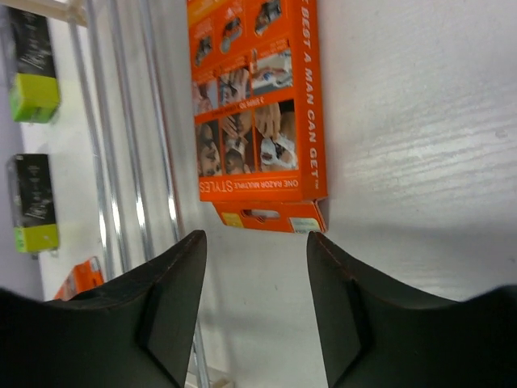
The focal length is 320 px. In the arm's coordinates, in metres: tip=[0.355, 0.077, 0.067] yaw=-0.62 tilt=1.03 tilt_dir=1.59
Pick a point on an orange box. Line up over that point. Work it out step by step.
Orange box: at (257, 105)
Where the gripper would land: (313, 218)
Error right in the image ≈ -0.032 m
Error up in the image ≈ 0.066 m
Image right, in the arm's axes = (cos(yaw), sin(yaw)) = (cos(-0.62), sin(-0.62)) = (0.814, -0.581)
Image up, in the arm's axes = (-sin(yaw), cos(yaw)) = (0.581, 0.814)
Move = error right · image right + error up · image up = -0.032 · (0.814, -0.581) + 0.066 · (0.581, 0.814) = (0.012, 0.072) m
Goal = tip + move = (0.355, 0.077) + (0.012, 0.072) = (0.367, 0.149) m
Length of the move = √(0.012² + 0.072²) = 0.073 m
Lined up before moving (within 0.02 m)? 0.073 ≥ 0.02, so no
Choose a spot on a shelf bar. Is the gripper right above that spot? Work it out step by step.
Shelf bar: at (142, 212)
Where the gripper would land: (313, 218)
Error right in the image ≈ -0.226 m
Error up in the image ≈ -0.025 m
Image right, in the arm's axes = (cos(yaw), sin(yaw)) = (cos(-0.62), sin(-0.62)) = (0.814, -0.581)
Image up, in the arm's axes = (-sin(yaw), cos(yaw)) = (0.581, 0.814)
Move = error right · image right + error up · image up = -0.226 · (0.814, -0.581) + (-0.025) · (0.581, 0.814) = (-0.198, 0.111) m
Goal = tip + move = (0.355, 0.077) + (-0.198, 0.111) = (0.157, 0.188) m
Length of the move = √((-0.198)² + 0.111²) = 0.227 m
Lined up (within 0.02 m)? 0.227 ≥ 0.02, so no
